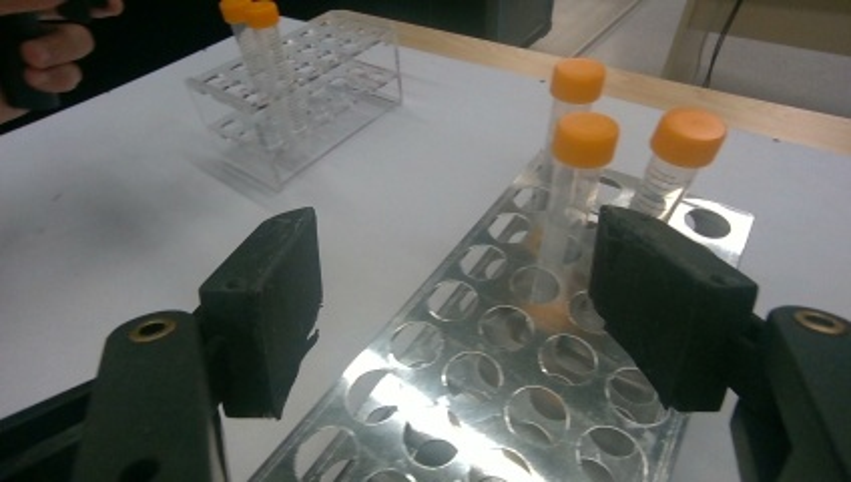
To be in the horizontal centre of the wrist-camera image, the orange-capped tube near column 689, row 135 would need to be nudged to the left.
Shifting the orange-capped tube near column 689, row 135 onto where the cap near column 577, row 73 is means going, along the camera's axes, 25 millimetres left, 33 millimetres up and 33 millimetres forward.
